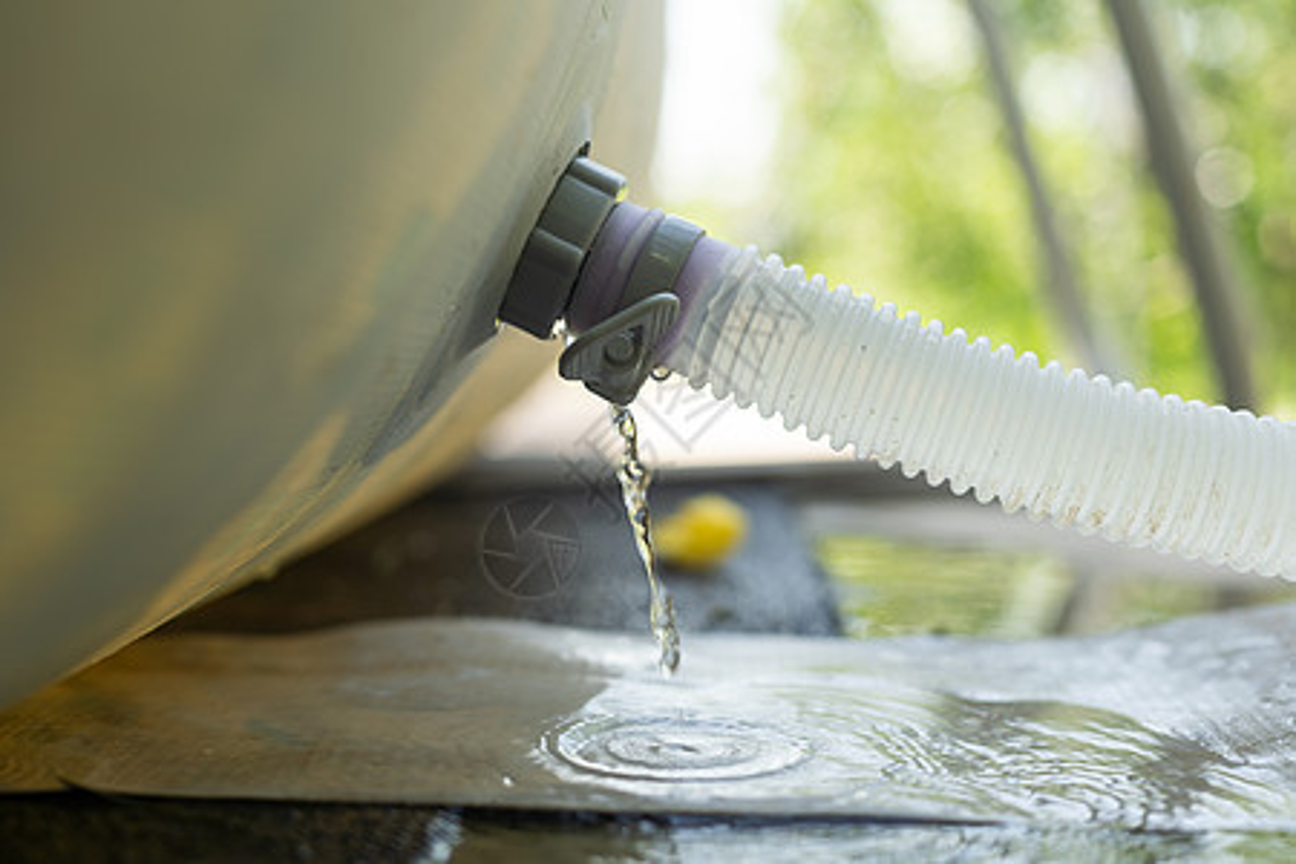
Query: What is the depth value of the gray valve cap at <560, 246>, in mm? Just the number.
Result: 716
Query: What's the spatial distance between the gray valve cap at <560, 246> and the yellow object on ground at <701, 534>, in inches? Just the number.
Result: 15.5
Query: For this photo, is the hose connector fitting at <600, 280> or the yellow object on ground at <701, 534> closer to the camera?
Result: hose connector fitting
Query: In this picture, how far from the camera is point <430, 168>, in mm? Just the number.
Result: 628
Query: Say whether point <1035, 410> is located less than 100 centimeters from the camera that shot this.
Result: Yep
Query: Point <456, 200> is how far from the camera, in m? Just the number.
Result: 0.648
